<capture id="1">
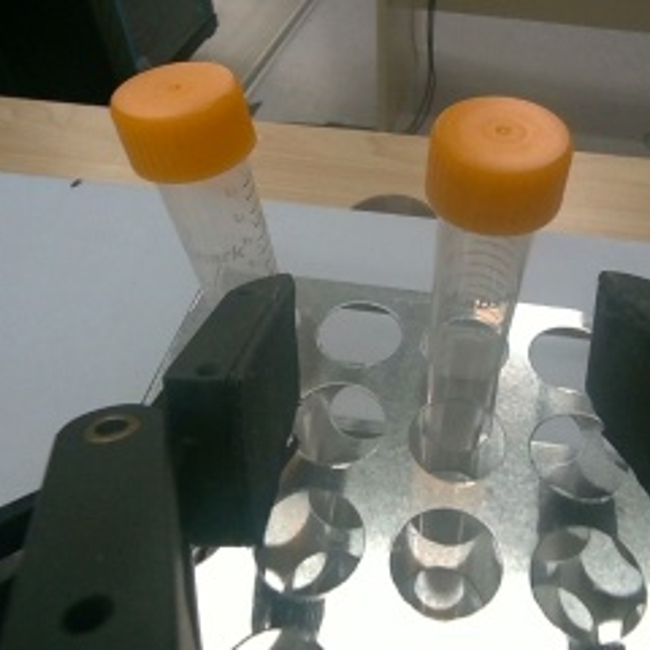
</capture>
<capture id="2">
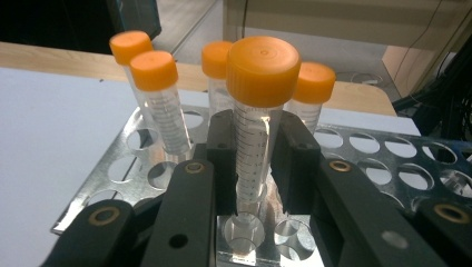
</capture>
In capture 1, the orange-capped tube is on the right.
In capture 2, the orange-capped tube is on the right.
